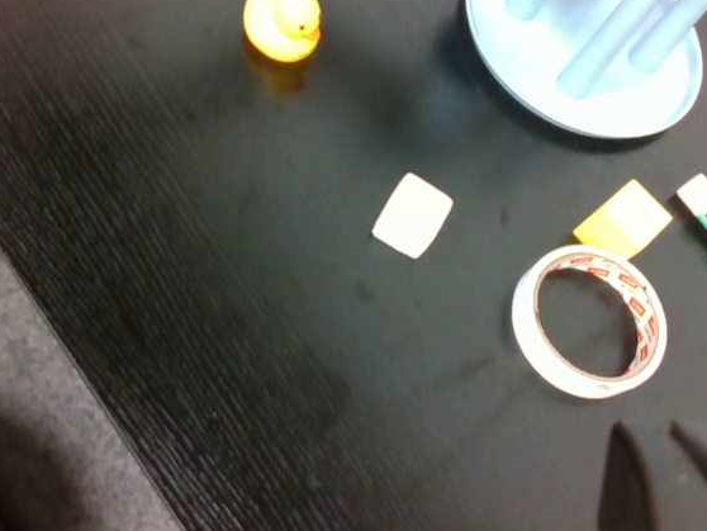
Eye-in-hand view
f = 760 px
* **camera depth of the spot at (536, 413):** 45.3 centimetres
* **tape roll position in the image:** (588, 321)
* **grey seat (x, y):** Grey seat not found
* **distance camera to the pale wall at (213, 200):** Not visible
